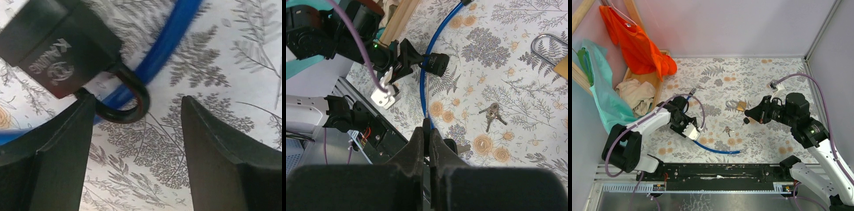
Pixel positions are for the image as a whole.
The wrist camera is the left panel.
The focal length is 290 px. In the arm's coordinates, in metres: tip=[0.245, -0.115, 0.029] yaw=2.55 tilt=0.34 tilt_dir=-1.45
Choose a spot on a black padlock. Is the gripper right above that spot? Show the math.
Black padlock: pixel (56, 37)
Going straight down, the gripper lands at: (142, 86)
Error right in the image ~ -0.038 m
Error up in the image ~ 0.035 m
Image right, in the arm's axes = (cos(yaw), sin(yaw)) = (cos(2.55), sin(2.55)) = (-0.830, 0.558)
Image up, in the arm's axes = (-sin(yaw), cos(yaw)) = (-0.558, -0.830)
Move = error right * image right + error up * image up = -0.038 * (-0.830, 0.558) + 0.035 * (-0.558, -0.830) = (0.012, -0.050) m
Target = tip + move = (0.245, -0.115) + (0.012, -0.050) = (0.257, -0.165) m
Distance to move = sqrt(0.012**2 + (-0.050)**2) = 0.051 m
Lined up (within 0.02 m)? 0.051 >= 0.02, so no
